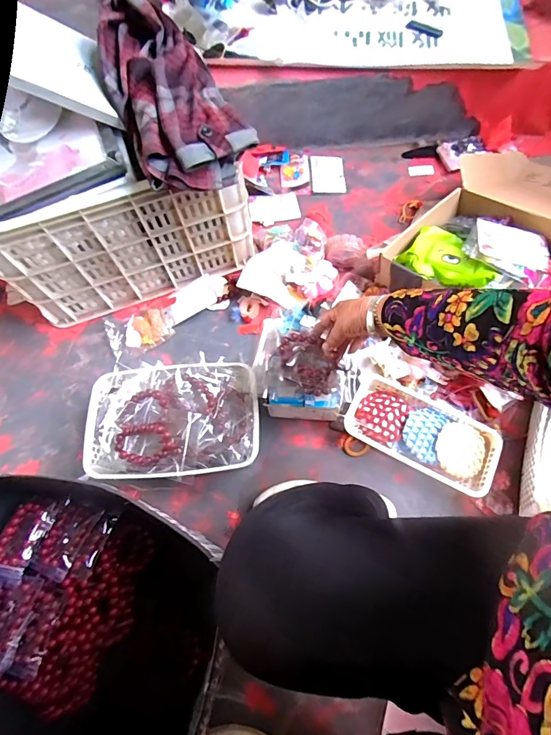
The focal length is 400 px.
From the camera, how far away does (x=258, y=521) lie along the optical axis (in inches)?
13.27

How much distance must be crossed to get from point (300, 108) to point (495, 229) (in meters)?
0.567

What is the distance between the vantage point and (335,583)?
31.6 cm

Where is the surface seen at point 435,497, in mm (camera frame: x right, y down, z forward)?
(286, 233, 716)

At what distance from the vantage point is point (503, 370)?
378mm

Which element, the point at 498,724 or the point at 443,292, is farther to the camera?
the point at 443,292

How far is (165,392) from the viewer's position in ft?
2.275

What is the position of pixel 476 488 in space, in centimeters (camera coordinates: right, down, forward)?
(35.2, 21.0, 69.6)

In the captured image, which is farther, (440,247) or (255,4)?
(255,4)

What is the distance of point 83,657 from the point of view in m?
0.635

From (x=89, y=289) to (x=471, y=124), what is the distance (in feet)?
3.529

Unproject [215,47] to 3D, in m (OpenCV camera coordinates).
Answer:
(-0.151, -0.804, 0.993)

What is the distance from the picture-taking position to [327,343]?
0.597 m

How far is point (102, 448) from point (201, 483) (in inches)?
7.26

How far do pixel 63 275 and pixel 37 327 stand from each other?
0.202 meters

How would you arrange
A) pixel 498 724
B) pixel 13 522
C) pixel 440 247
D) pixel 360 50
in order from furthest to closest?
pixel 360 50
pixel 440 247
pixel 13 522
pixel 498 724

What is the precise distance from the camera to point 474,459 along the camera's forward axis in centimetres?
71.6

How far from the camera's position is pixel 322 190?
3.465 ft

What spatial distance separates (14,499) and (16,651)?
0.222 m

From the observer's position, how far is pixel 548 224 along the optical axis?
0.758 metres

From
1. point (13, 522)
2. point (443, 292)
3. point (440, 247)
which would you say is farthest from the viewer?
point (440, 247)

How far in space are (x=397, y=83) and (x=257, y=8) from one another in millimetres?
478

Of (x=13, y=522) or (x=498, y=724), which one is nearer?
(x=498, y=724)
